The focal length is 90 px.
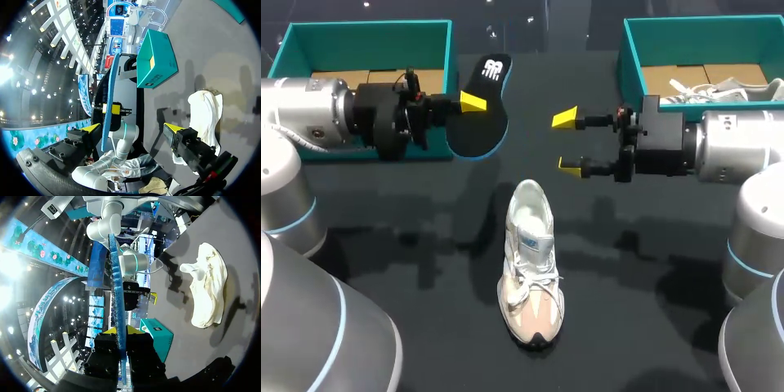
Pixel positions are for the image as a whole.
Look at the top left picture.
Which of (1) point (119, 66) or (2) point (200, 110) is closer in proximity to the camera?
(2) point (200, 110)

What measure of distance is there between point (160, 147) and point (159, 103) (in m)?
0.32

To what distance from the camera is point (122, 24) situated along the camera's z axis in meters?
4.75

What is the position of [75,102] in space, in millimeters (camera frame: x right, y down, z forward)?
(-4417, 637, 5642)

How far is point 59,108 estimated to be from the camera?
4.09 meters

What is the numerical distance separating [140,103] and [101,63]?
216.96 inches

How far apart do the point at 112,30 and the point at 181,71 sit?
7.10 m

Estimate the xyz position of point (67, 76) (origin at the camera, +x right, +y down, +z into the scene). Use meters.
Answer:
(-4.582, -1.213, 4.833)

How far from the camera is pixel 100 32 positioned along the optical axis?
6058 millimetres

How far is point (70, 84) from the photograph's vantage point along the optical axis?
5184 millimetres

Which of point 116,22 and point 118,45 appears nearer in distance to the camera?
point 116,22

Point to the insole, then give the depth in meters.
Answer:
(109, 110), 0.181 meters

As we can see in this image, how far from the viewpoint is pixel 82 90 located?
5877 millimetres

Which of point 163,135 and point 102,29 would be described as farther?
point 102,29

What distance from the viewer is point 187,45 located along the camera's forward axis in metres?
0.30

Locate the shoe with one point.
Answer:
[204,113]

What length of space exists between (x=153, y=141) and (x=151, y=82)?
1.561ft

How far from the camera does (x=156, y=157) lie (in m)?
0.52

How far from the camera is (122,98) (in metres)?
2.61
